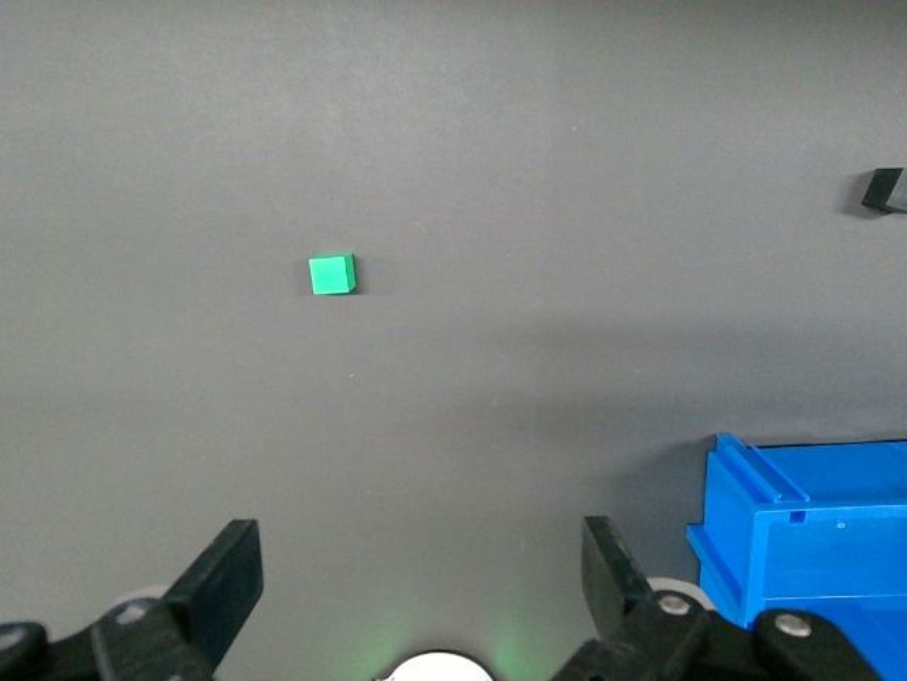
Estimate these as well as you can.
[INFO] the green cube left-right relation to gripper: left
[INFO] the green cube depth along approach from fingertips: 38.3 centimeters
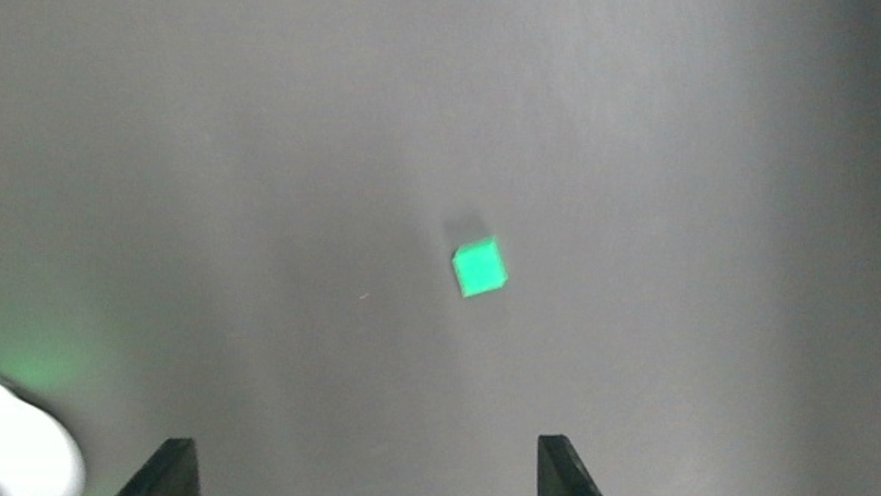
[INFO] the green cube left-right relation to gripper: right
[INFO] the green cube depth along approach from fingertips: 33.1 centimeters
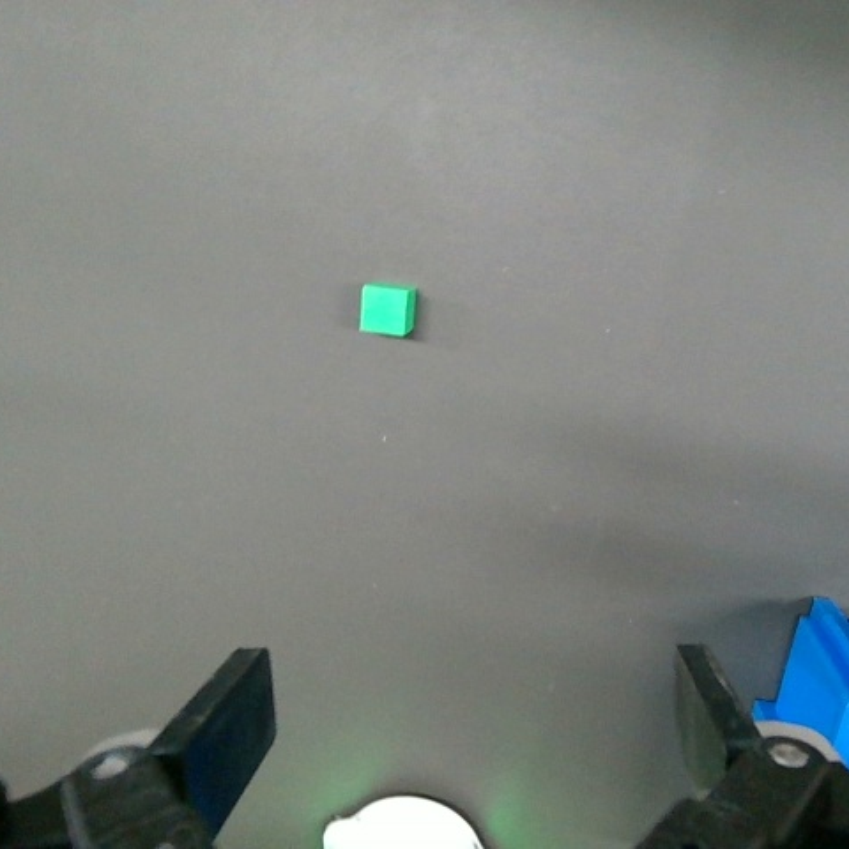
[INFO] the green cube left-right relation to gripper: left
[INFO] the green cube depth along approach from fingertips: 38.1 centimeters
